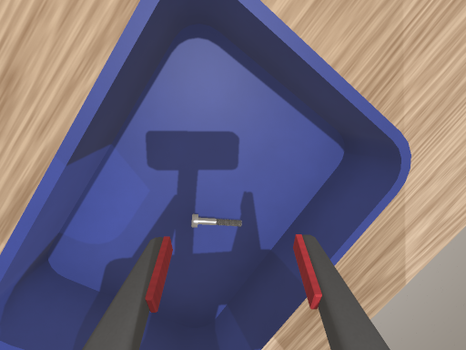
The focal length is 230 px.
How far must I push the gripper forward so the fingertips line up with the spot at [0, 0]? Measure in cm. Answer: Approx. 12.6 cm.
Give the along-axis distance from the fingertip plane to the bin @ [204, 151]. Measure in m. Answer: About 0.108 m along the axis.
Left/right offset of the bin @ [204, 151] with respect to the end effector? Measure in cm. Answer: About 2.2 cm left, I think.
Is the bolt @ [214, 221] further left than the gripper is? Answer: yes
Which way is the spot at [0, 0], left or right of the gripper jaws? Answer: Pretty sure it's left.
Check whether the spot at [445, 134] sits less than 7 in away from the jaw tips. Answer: no
